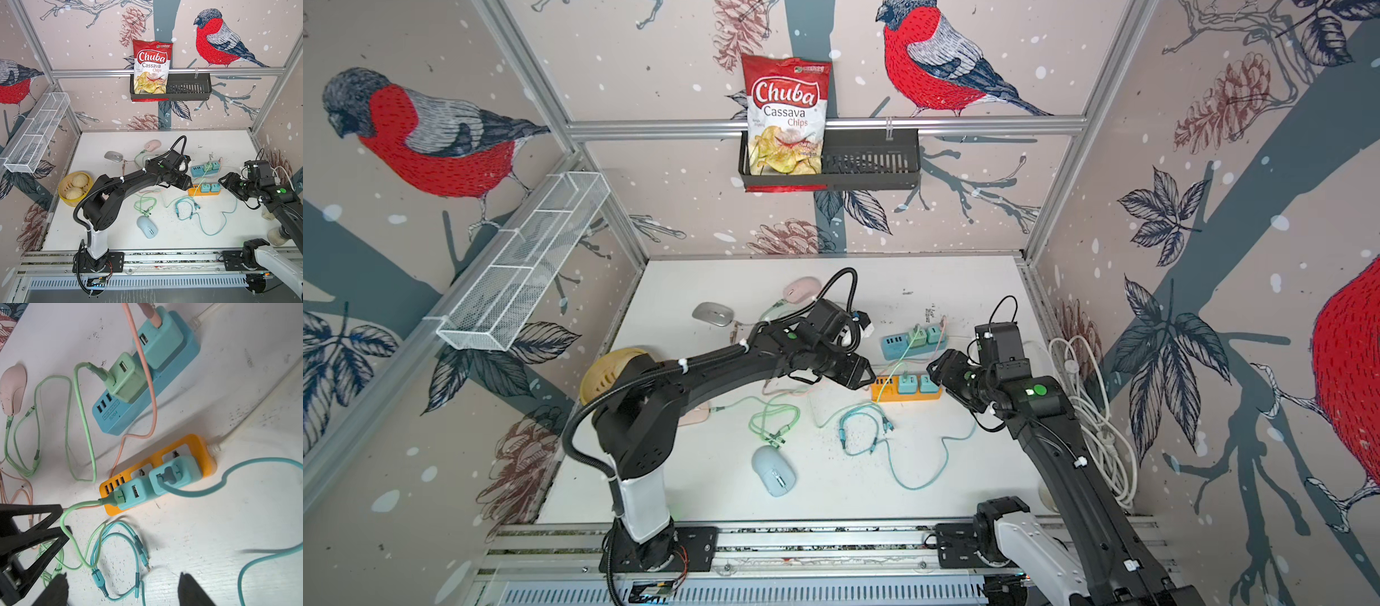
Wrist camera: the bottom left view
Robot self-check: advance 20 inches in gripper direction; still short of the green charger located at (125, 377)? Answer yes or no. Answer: No.
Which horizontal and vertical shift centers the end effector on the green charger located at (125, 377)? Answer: 0 inches to the right and 3 inches up.
